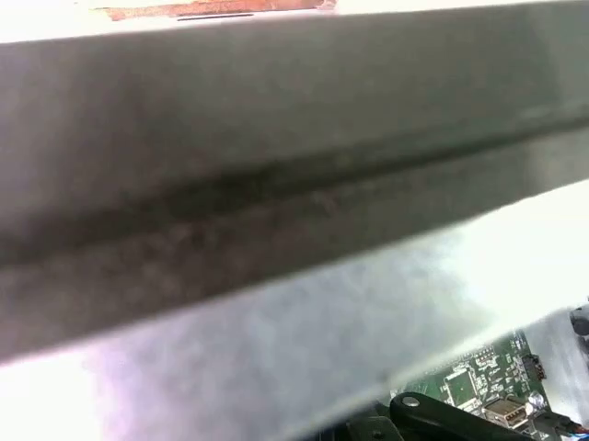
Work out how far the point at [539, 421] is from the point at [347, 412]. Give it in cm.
13.0 centimeters
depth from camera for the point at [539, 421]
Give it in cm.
19.1 centimeters
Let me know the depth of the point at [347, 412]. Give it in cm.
13.3 centimeters
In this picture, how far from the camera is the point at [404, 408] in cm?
12.5 centimeters
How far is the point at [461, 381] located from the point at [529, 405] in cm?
3.4 centimeters
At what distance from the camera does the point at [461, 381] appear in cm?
18.5 centimeters
